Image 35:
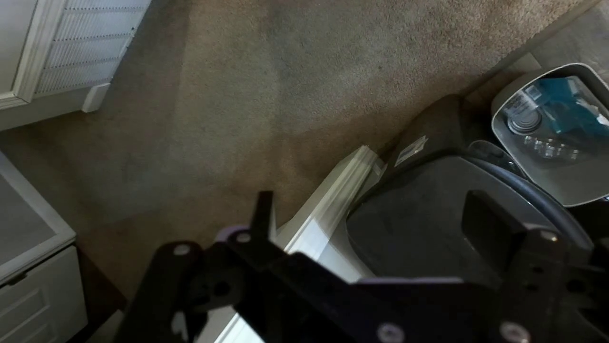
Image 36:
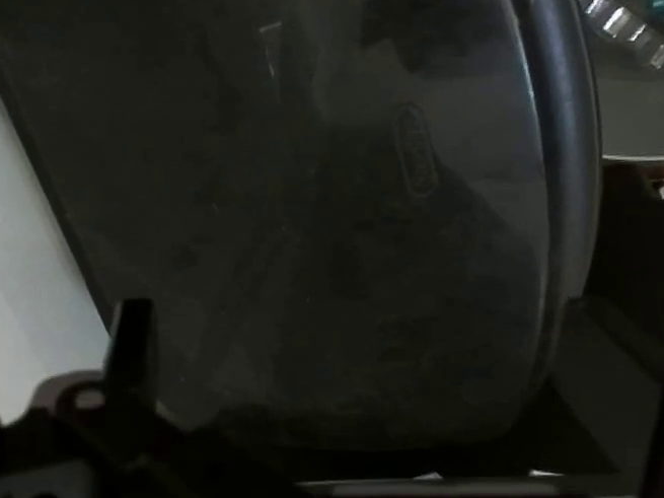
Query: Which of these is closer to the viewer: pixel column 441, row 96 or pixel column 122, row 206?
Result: Pixel column 441, row 96
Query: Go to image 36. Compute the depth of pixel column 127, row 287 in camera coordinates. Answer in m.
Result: ~0.449 meters
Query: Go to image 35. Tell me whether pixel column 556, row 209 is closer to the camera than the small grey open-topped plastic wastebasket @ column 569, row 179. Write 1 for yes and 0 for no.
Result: 1
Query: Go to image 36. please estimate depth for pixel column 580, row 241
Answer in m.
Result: ~0.362 meters
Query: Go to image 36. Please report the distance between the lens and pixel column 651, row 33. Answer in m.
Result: ~0.797 meters
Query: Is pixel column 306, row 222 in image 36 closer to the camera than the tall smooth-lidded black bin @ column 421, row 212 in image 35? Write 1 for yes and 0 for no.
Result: 1
